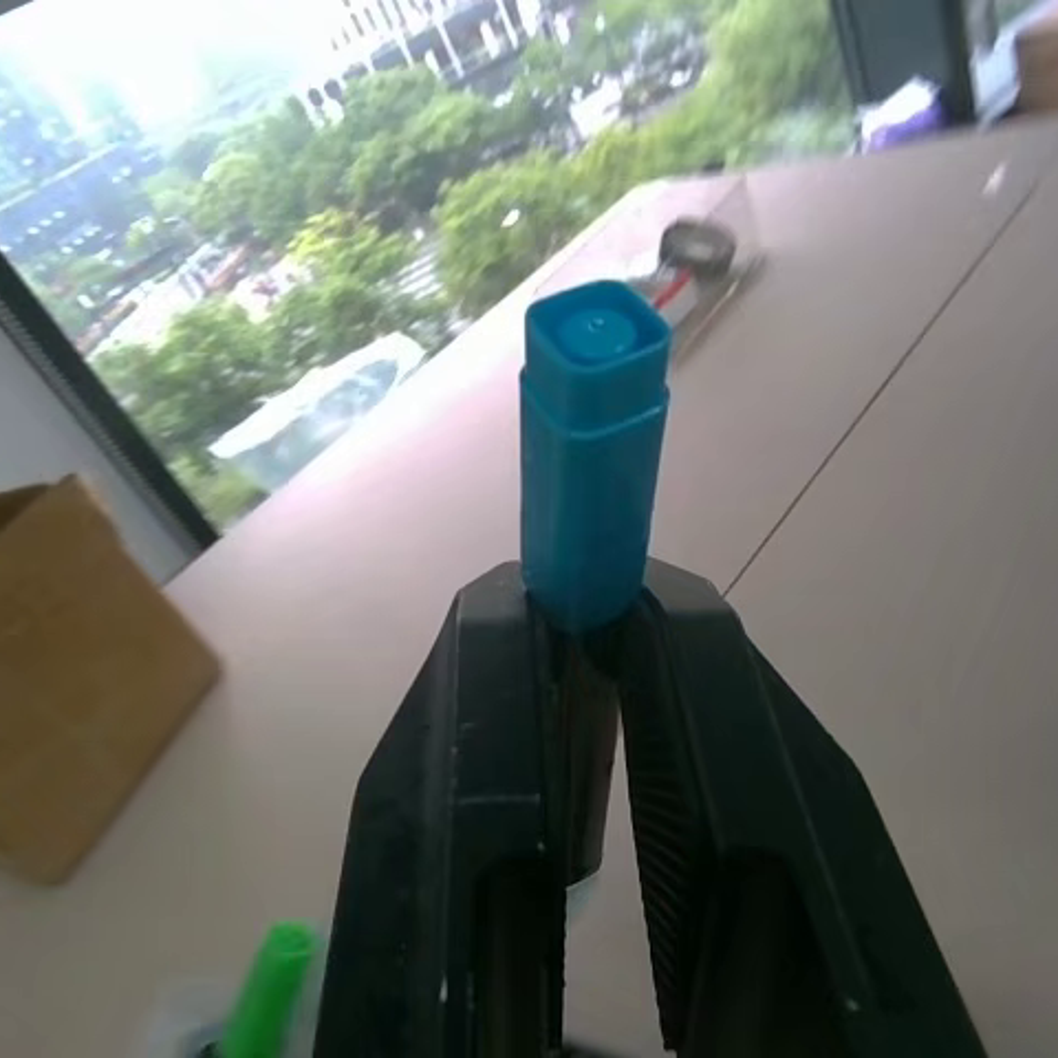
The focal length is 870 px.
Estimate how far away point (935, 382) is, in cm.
37.0
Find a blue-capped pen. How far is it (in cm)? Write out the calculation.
Pixel: (591, 452)
Opposite edges: (584, 632), (598, 281)
Apparent span = √((598 − 584)² + (632 − 281)²) = 351 px
True span ≈ 3.2 cm
Distance from the camera = focal length × true span / apparent span = 870 × 3.2 / 351 = 7.9 cm
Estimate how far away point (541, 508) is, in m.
0.08
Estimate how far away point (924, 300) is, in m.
0.42
